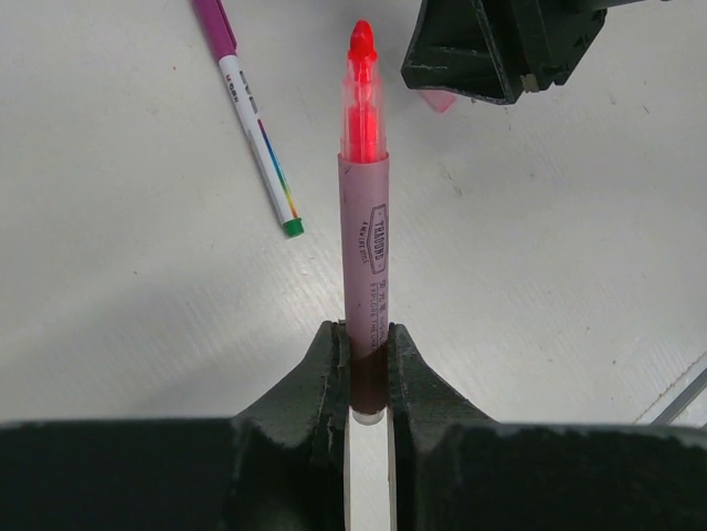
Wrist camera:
> State how much farther from the camera the surface at (x=546, y=272) is than the surface at (x=540, y=84). In cm, please. A rough figure will do. Answer in JSON.
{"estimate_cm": 10}
> distance camera the surface at (x=206, y=281)
In cm, please. A rough figure will do. Answer in JSON.
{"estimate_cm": 24}
> Is the gap between the camera and the surface at (x=393, y=64) smaller than 20 cm? Answer in JSON.
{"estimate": false}
> Does the surface at (x=323, y=164) lie beyond 60 cm of the camera? Answer in JSON.
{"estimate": false}
> Guess how far the surface at (x=560, y=393) is from the lens. In cm, please. A rough figure will do. Answer in JSON.
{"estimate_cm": 29}
> I'd like to know the distance between the surface at (x=206, y=281) and the surface at (x=443, y=373). In cm, please. A rough figure will do. Answer in JSON.
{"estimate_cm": 14}
